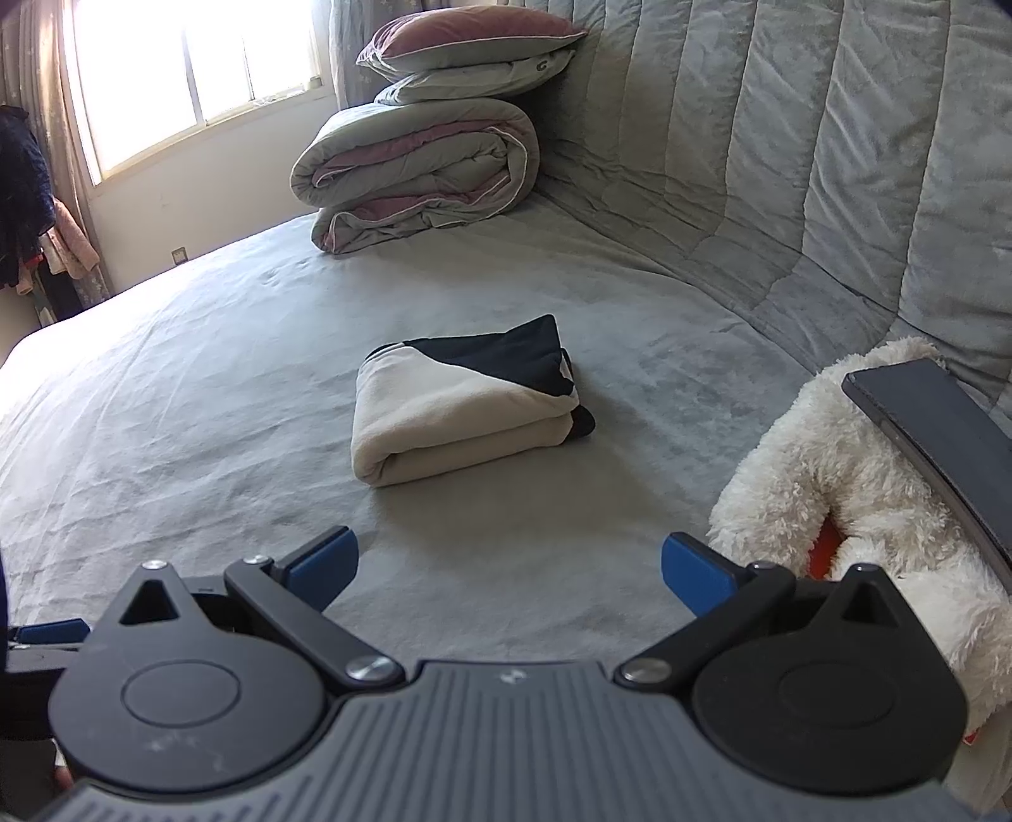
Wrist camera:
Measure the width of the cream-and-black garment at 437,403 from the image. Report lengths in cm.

18.2 cm

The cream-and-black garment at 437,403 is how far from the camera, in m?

0.357 m

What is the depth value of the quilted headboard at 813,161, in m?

0.358 m

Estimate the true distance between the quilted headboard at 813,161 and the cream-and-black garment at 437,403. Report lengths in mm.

454 mm

